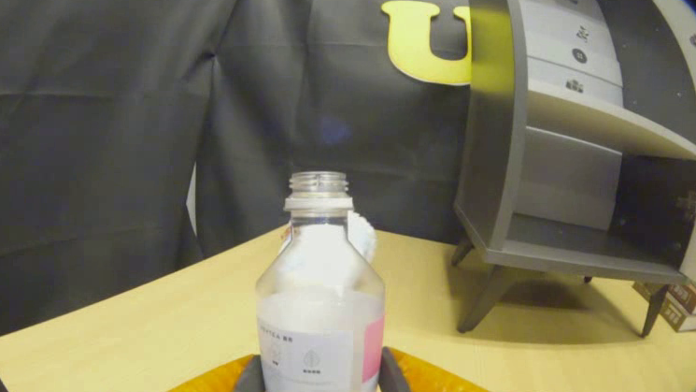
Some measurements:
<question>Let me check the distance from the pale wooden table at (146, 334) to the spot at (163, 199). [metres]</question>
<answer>It's about 0.598 m.</answer>
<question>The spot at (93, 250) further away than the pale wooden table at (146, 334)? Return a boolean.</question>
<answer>True</answer>
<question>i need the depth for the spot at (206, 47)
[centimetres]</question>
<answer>I'd estimate 77.1 cm.</answer>
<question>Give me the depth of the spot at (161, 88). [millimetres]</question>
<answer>About 669 mm.</answer>
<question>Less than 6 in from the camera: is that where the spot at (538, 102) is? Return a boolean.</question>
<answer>False</answer>
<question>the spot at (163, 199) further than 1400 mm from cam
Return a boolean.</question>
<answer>False</answer>
